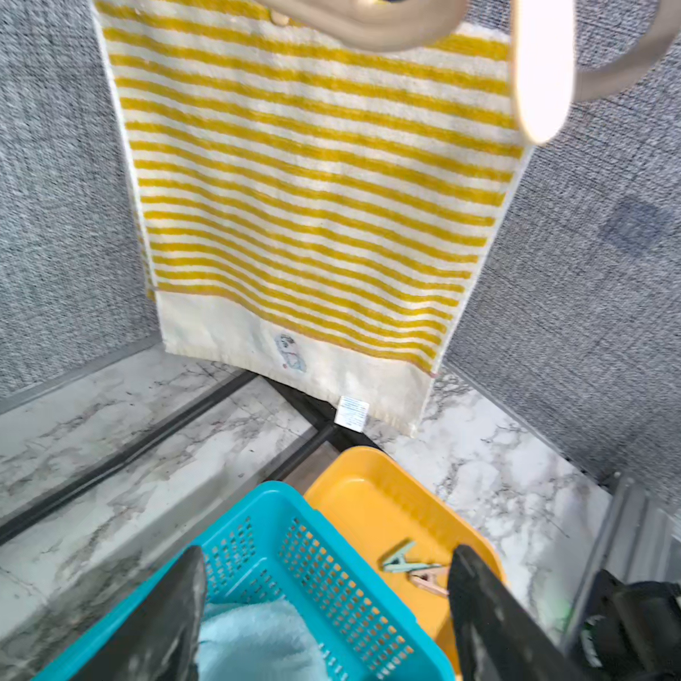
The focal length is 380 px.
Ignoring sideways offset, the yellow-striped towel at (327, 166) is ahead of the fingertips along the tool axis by 10in.
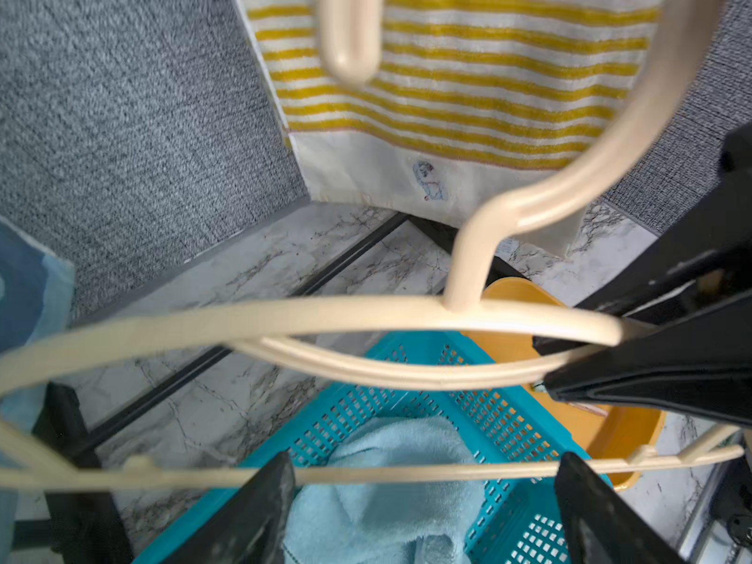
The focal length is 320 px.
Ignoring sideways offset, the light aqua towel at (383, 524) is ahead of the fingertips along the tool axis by 4in.
